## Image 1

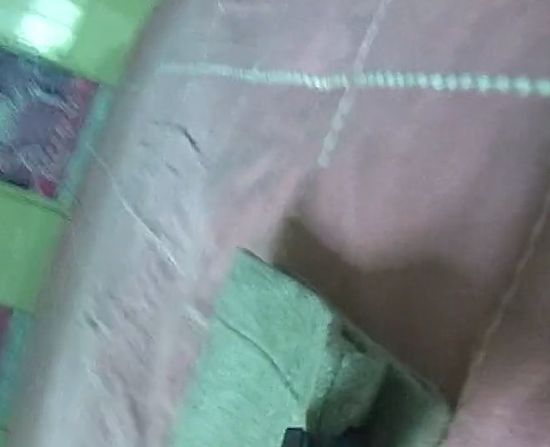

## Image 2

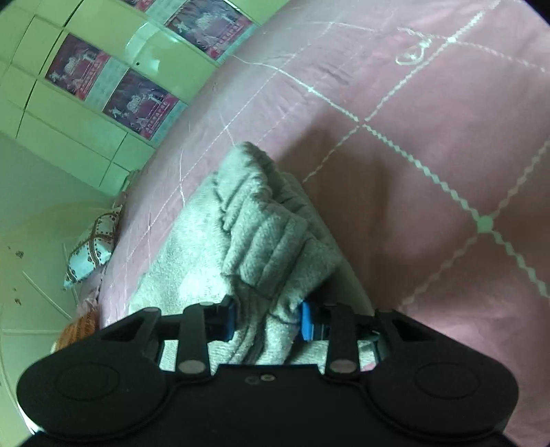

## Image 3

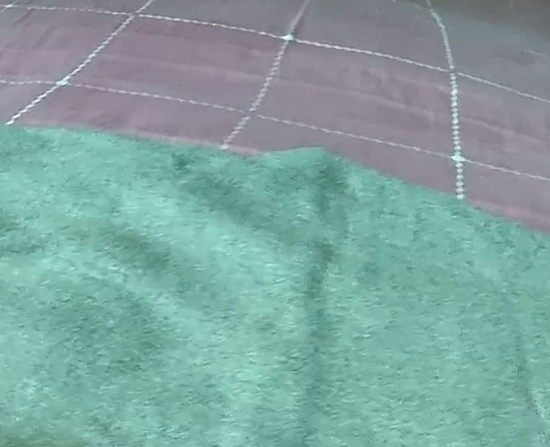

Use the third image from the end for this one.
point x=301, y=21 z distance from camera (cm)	36.4
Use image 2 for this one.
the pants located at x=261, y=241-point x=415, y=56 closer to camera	pants located at x=261, y=241
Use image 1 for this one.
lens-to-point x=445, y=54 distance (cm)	21.3
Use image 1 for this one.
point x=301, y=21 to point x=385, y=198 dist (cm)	18.6
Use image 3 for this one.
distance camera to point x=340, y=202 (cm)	30.3
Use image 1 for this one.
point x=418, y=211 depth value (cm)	19.7
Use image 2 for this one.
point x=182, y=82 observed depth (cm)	141.6
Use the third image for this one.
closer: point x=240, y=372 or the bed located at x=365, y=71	point x=240, y=372
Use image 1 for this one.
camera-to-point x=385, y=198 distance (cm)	21.9
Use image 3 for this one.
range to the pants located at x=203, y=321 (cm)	23.2
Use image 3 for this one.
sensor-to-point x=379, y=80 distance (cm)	48.3
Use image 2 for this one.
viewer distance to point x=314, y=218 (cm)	16.0
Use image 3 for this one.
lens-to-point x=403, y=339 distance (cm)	23.7
